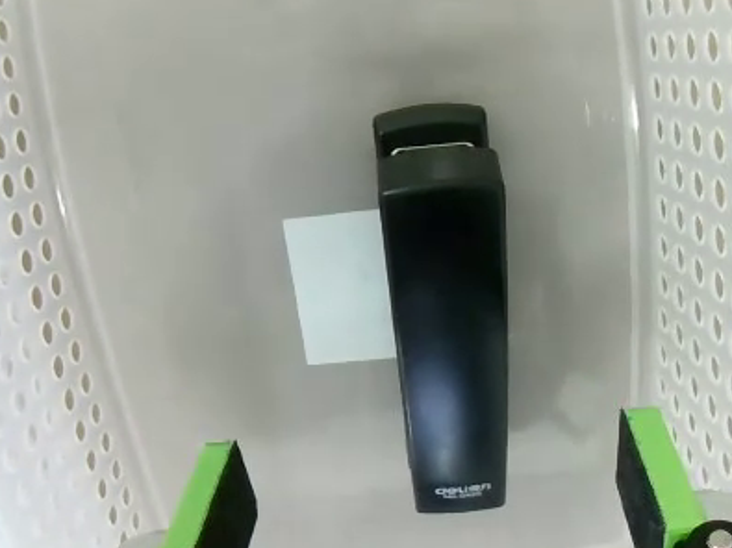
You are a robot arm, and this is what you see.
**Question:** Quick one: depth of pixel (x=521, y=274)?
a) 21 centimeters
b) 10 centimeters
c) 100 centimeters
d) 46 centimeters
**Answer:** a) 21 centimeters

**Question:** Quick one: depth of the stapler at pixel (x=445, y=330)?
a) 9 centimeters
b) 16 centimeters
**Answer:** b) 16 centimeters

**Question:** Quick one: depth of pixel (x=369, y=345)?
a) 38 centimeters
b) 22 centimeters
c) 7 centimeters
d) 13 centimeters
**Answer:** b) 22 centimeters

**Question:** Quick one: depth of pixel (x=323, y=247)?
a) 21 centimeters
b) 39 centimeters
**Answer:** a) 21 centimeters

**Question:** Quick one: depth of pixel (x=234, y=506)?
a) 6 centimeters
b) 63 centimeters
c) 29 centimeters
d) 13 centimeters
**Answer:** d) 13 centimeters

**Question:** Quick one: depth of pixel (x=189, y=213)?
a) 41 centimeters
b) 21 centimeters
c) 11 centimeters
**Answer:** b) 21 centimeters

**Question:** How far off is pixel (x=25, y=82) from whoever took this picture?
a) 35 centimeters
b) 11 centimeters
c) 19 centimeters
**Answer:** c) 19 centimeters

